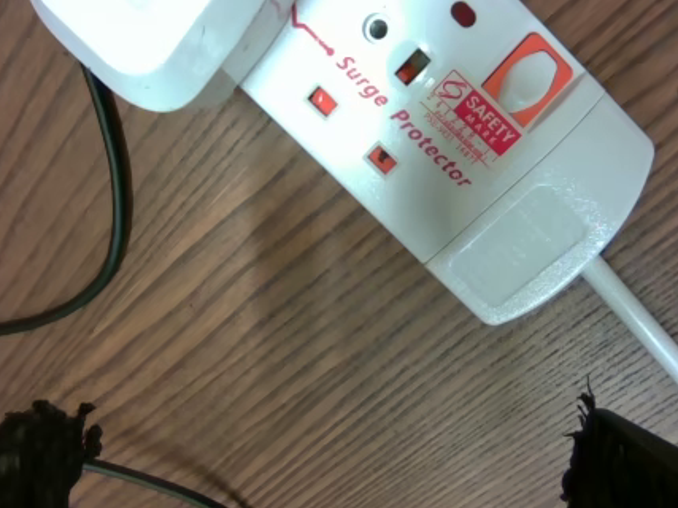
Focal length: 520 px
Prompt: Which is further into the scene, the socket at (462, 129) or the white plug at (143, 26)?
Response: socket

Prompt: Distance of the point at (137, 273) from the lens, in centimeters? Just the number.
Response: 18.9

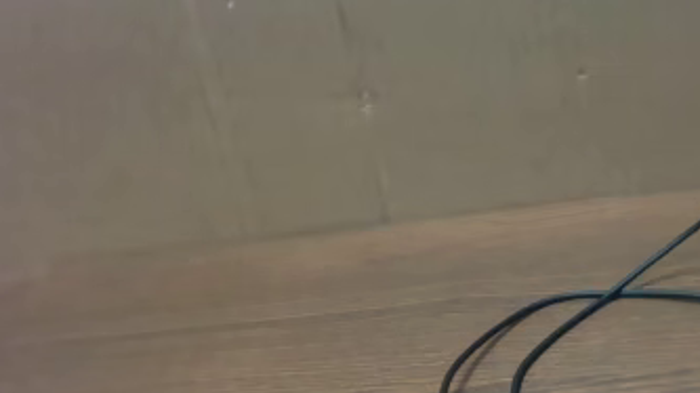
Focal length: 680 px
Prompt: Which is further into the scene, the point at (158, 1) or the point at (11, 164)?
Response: point at (11, 164)

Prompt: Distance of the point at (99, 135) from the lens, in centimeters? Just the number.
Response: 71.2

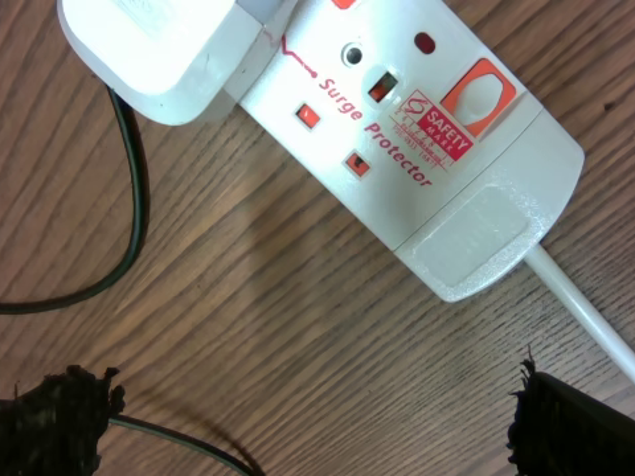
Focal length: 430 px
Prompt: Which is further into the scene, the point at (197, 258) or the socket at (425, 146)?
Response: point at (197, 258)

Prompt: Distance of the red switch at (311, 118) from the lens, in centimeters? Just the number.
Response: 13.6

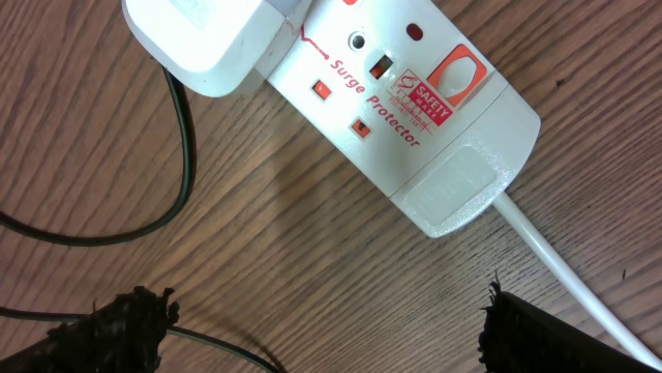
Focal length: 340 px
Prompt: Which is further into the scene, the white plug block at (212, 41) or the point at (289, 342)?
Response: point at (289, 342)

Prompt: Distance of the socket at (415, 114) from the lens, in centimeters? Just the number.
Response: 13.1

